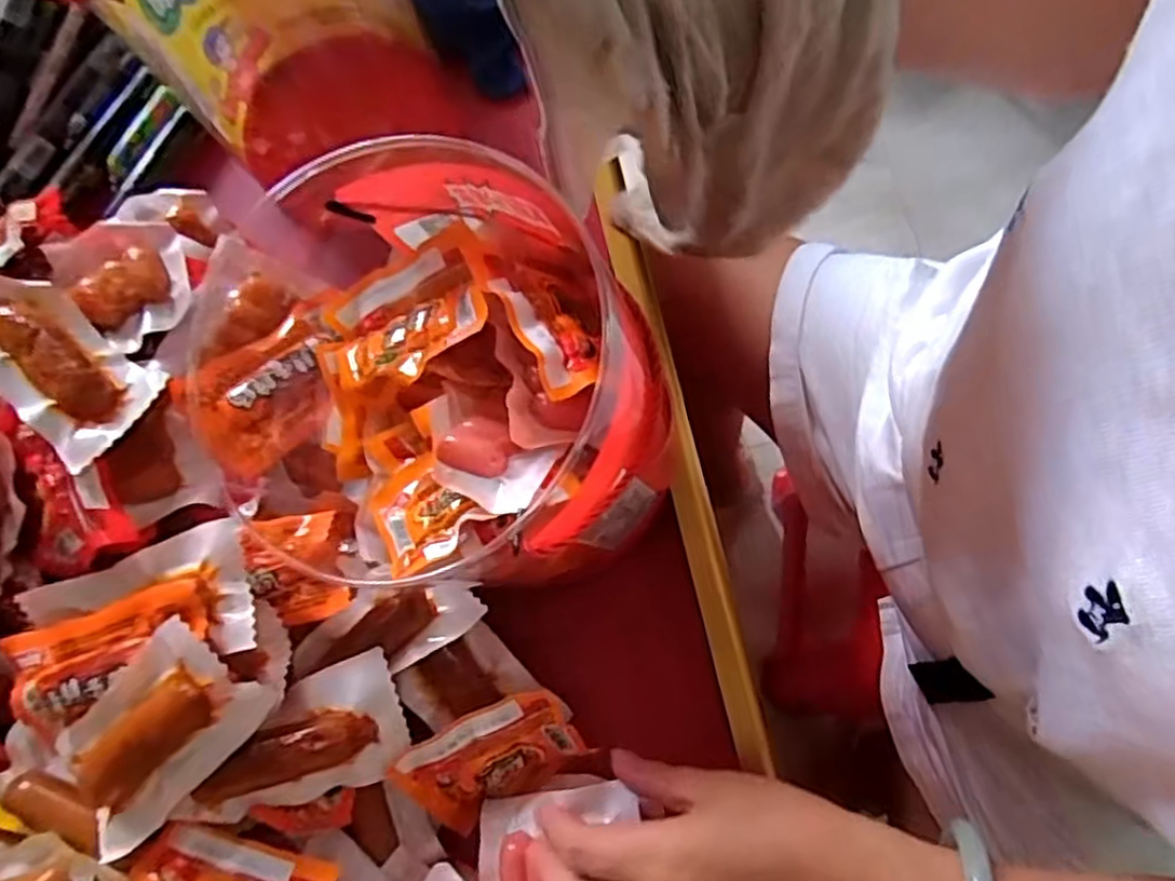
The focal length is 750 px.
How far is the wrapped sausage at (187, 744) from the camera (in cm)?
33.0
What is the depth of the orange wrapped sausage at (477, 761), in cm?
38.5
